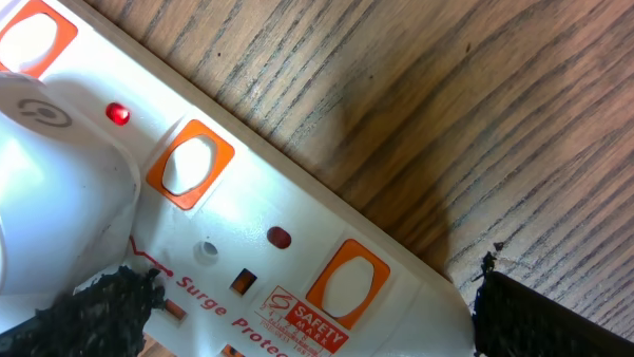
Query: How far am I from the socket at (x=298, y=241), measured at the fingertips?
Result: Around 15 mm
